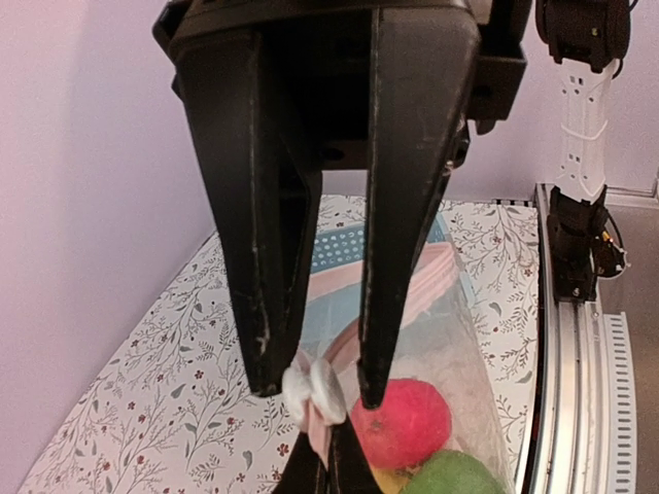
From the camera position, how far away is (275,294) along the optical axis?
6.9 cm

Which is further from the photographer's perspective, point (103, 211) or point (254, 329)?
point (103, 211)

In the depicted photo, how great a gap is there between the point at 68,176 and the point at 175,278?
0.33m

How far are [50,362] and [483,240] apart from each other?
0.82 m

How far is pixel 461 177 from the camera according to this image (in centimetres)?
70.6

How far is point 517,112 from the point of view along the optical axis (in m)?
0.58

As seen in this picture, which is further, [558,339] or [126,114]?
[126,114]

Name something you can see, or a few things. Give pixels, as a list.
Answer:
- pink zipper (438, 272)

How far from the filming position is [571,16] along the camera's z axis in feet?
0.76

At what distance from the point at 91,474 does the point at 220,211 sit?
0.61m

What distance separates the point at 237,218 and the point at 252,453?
17.20 inches

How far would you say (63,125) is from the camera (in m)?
0.48

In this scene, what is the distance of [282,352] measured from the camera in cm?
7.2

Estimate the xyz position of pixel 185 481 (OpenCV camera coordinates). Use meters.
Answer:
(-0.190, 0.322, 0.373)

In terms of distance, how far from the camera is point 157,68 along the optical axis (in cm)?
64.9

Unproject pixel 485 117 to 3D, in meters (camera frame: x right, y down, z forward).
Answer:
(0.049, -0.038, 0.096)

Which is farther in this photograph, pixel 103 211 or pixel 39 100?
pixel 103 211

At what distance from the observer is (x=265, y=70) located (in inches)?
2.56
